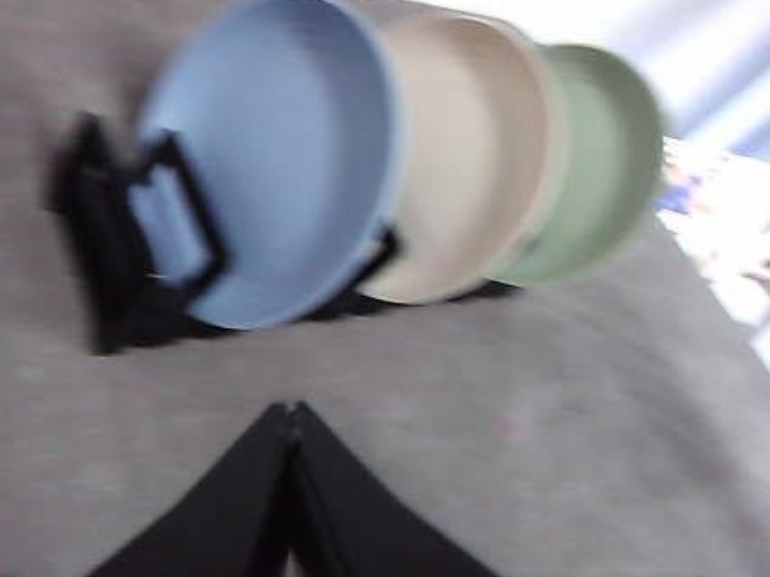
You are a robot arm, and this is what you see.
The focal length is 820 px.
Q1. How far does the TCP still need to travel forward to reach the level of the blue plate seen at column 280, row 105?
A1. Approx. 399 millimeters.

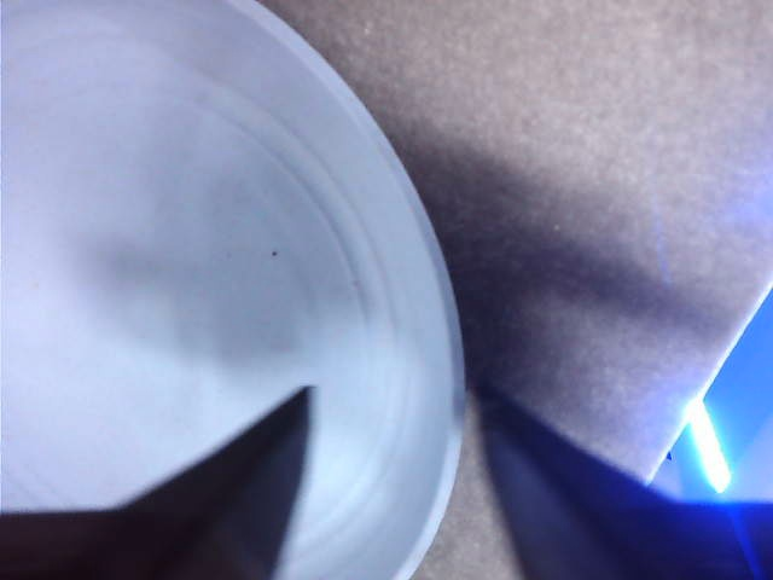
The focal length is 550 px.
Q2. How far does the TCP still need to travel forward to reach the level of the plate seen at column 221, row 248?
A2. Approx. 39 millimeters.

